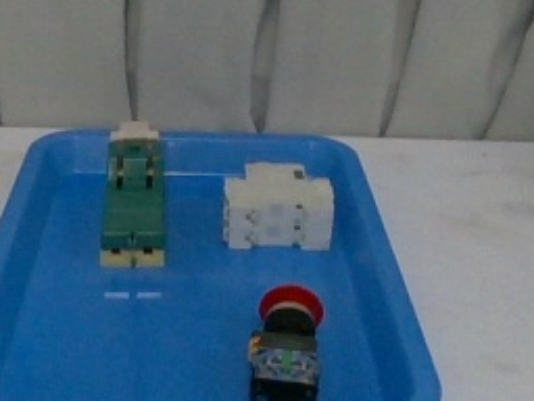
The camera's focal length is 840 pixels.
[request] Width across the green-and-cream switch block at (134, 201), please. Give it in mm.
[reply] around 42 mm
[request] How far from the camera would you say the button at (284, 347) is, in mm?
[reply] around 452 mm
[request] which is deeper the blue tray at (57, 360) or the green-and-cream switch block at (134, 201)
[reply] the green-and-cream switch block
